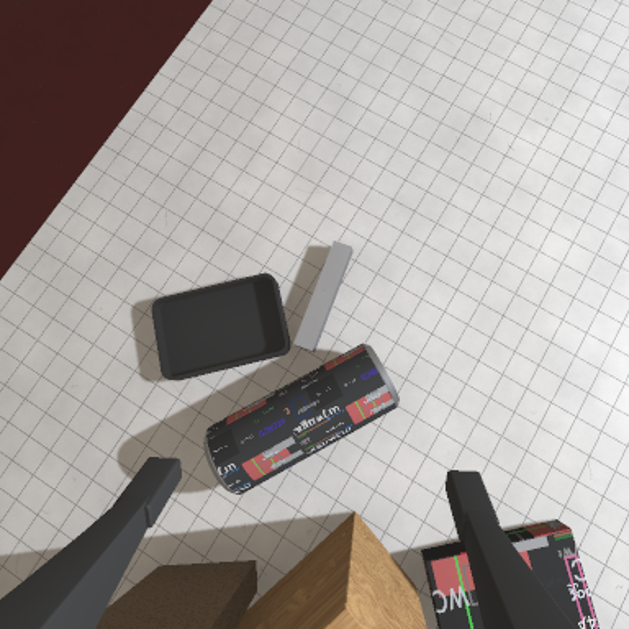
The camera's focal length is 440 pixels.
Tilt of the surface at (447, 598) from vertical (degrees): 90
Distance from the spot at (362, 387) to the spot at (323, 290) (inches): 4
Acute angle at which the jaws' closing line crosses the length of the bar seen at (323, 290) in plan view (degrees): 72
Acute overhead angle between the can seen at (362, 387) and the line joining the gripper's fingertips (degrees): 31
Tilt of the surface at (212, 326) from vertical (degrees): 90
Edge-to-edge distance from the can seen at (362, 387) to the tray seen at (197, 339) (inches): 1
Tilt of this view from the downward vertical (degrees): 13
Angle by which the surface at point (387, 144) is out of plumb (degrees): 90
